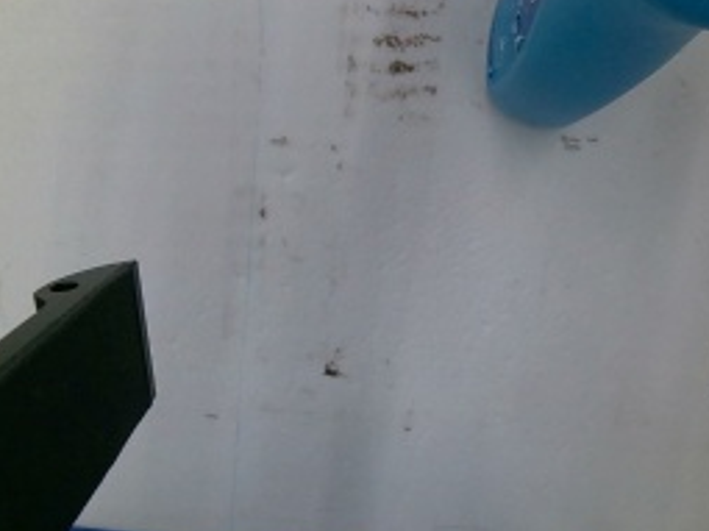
Question: distance camera the bottle located at (626, 20)
[m] Round it.
Answer: Approximately 0.14 m.

Question: How far is the surface at (95, 56) away from the bottle located at (626, 20) (m)? Round it.
Answer: Approximately 0.22 m.

Question: How far are the surface at (123, 465) and the surface at (618, 115) from each other (m)? Round it.
Answer: Approximately 0.27 m.

